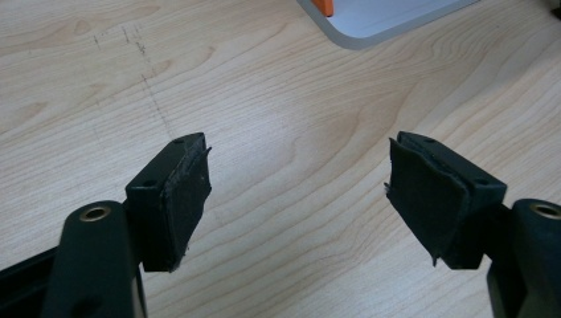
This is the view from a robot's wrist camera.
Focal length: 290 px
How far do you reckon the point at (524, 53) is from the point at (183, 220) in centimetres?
31.0 cm.

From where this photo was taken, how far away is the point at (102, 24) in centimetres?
21.5 cm.

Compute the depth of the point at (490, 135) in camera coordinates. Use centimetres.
20.6 cm.

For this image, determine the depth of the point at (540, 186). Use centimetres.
19.2 cm.

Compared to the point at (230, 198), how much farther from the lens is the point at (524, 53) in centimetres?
7.9 cm.

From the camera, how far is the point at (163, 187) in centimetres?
7.1 cm.

